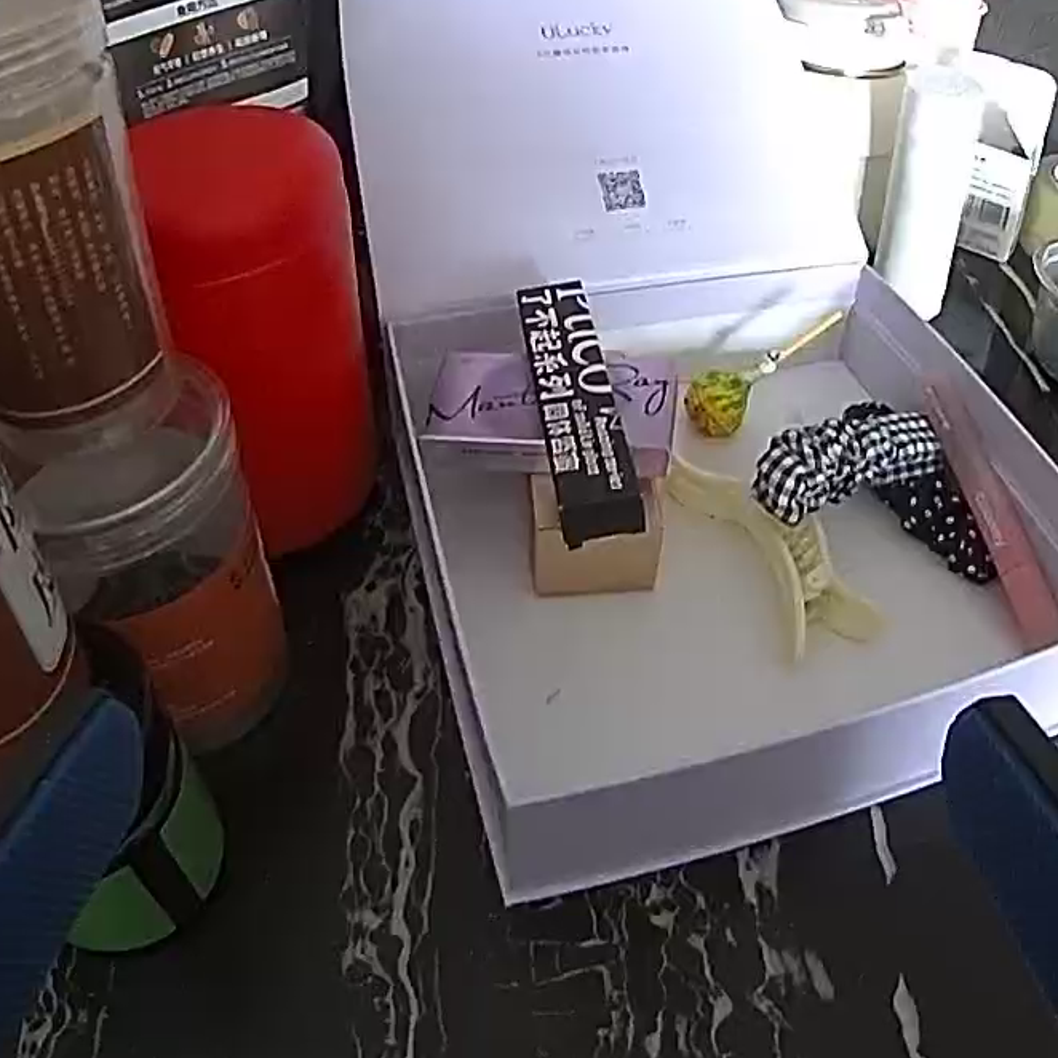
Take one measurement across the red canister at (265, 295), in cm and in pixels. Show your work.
Physical size ≈ 16.5 cm
Endpoints: (223, 106), (319, 538)
Apparent size = √((319 − 223)² + (538 − 106)²) = 443 px
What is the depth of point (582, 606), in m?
0.350
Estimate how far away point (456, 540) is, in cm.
37.5
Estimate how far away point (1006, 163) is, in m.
0.521
